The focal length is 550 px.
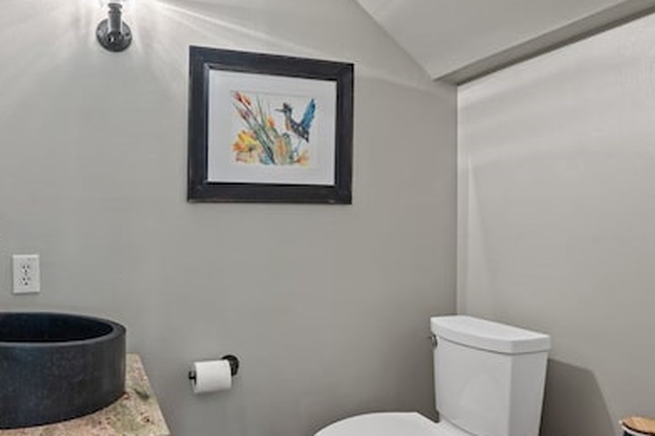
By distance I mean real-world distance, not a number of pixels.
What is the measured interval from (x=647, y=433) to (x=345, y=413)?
118cm

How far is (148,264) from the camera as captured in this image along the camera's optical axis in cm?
191

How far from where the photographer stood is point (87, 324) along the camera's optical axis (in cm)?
141

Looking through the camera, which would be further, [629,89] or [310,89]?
[310,89]

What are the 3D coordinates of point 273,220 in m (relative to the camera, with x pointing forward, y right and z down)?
(2.13, -0.22, 0.01)

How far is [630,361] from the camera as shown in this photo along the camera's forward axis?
179 centimetres

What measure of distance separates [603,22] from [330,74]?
3.06 ft

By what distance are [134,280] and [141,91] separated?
0.68 metres

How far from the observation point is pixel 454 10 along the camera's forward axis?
6.91 feet

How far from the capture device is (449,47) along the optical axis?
2.26m

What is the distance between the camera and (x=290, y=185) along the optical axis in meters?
2.15

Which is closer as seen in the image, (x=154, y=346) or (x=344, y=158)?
(x=154, y=346)

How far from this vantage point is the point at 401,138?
2.39 meters

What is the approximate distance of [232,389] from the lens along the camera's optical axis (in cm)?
205

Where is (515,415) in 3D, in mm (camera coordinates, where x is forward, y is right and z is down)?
(1848, 595, 637)

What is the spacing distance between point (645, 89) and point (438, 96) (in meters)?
0.86

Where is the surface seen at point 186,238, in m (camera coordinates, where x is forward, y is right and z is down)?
(1.98, -0.53, 0.08)

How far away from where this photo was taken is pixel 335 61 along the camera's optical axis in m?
2.26

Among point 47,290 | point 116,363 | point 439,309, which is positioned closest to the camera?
point 116,363

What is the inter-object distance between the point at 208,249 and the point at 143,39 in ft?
2.61

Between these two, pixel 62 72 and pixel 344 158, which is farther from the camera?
pixel 344 158

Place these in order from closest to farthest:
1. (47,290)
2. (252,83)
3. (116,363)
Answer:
1. (116,363)
2. (47,290)
3. (252,83)

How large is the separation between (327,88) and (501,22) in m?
0.66
